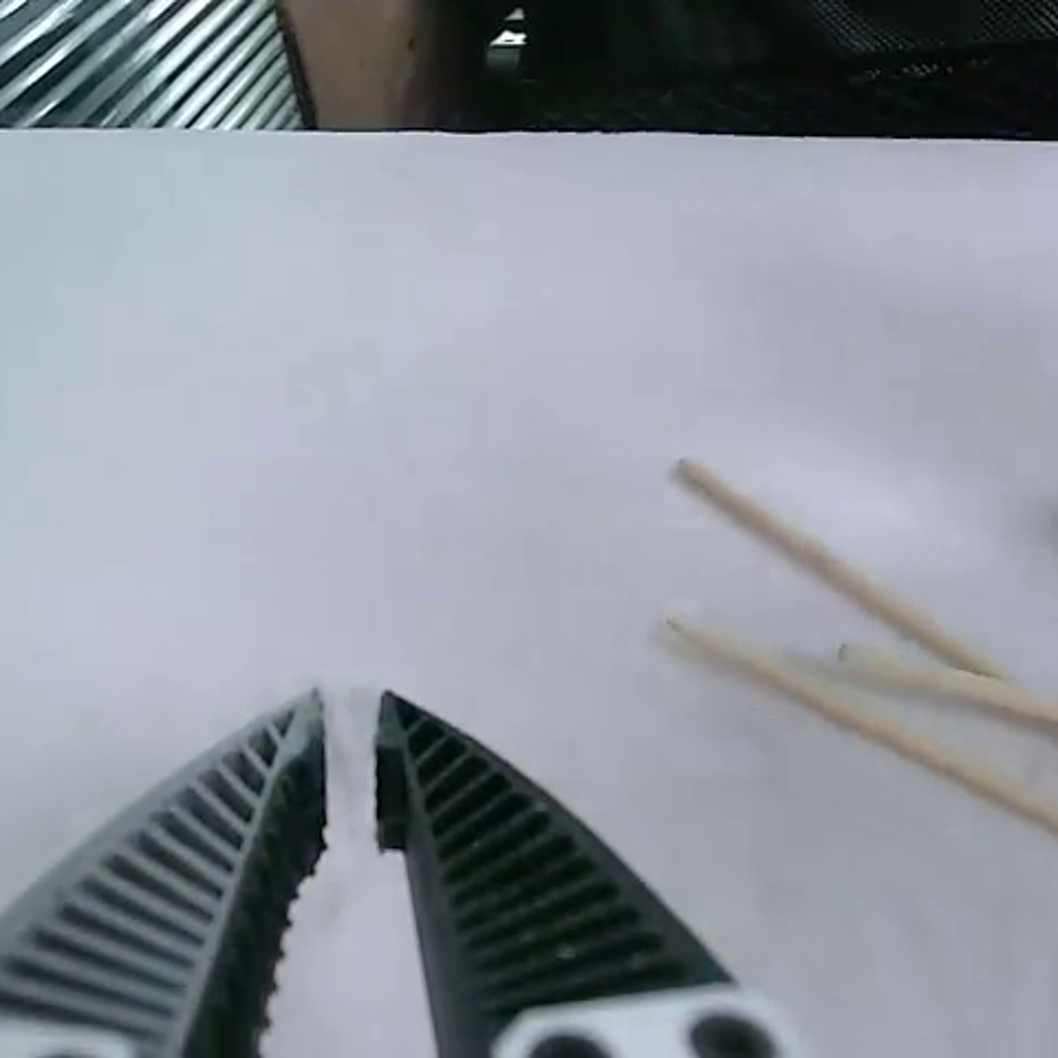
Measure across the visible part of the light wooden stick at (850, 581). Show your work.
Real span: about 9.3 cm
Edge pixels: (677, 464), (991, 676)
Apparent span = sqrt((991 - 677)^2 + (676 - 464)^2) = 379 px
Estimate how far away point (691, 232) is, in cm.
36.4
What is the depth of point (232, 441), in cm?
31.3
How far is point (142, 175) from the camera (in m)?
0.452
